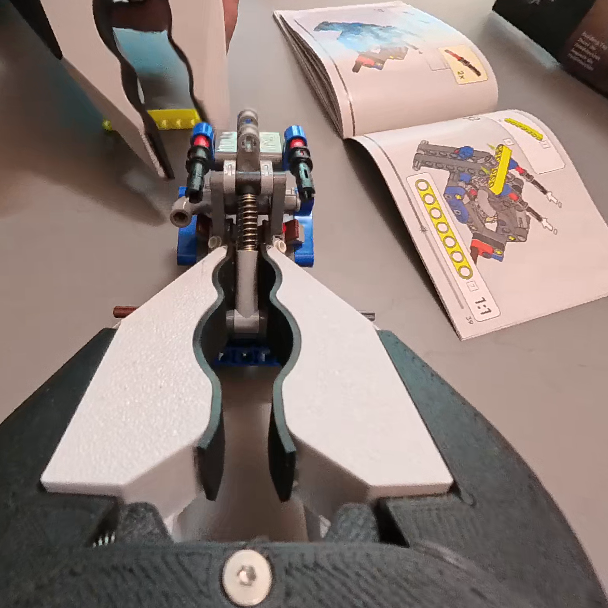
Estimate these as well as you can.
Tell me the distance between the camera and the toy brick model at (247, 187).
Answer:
About 131 mm
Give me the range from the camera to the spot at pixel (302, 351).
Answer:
About 89 mm
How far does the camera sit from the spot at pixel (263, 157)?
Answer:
About 144 mm
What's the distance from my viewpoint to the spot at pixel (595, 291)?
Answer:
About 223 mm
